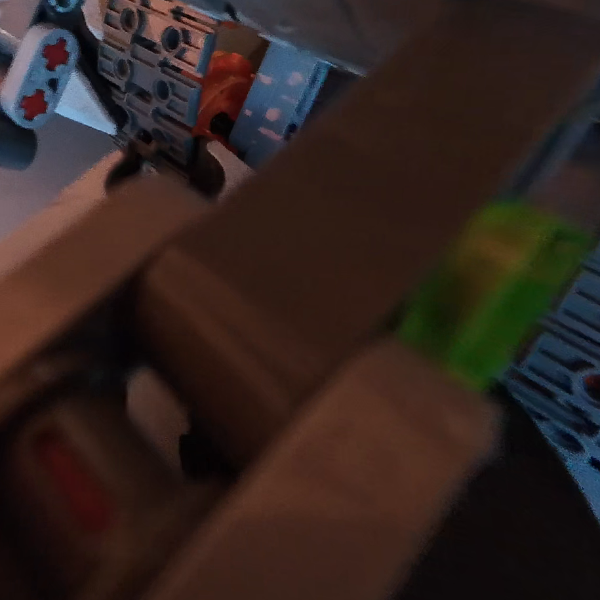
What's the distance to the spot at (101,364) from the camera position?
Approximately 1.9 inches
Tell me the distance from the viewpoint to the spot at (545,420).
Approximately 3.2 inches
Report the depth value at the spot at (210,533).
Approximately 1.8 inches
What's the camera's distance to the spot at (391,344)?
Approximately 1.9 inches
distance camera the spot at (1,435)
Approximately 1.8 inches
